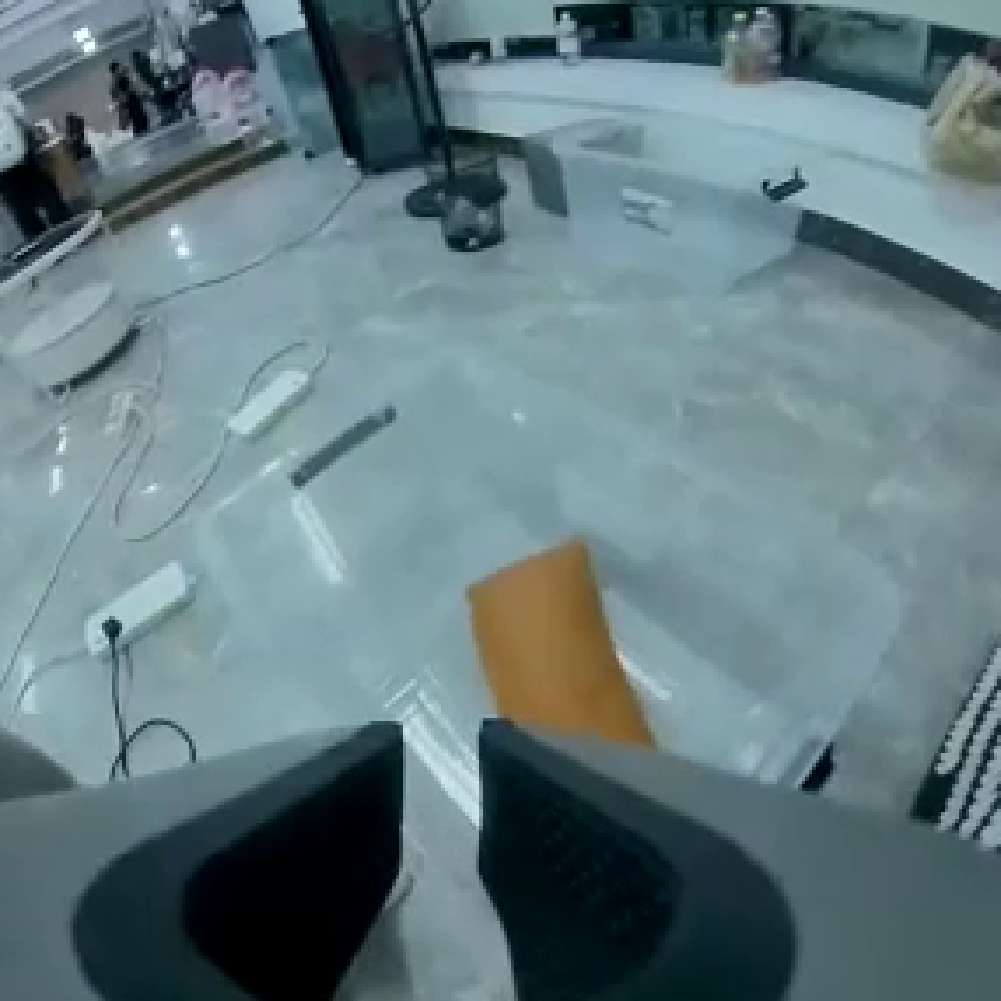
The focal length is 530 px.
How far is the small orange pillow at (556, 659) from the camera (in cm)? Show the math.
Real span ≈ 15.5 cm
Edge pixels: (491, 682), (610, 641)
Apparent span = √((610 − 491)² + (682 − 641)²) = 126 px
Distance = focal length × real span / apparent span = 530 × 15.5 / 126 = 65.2 cm
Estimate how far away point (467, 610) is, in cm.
77.7
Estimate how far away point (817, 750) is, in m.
0.320
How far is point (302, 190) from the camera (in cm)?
266.5
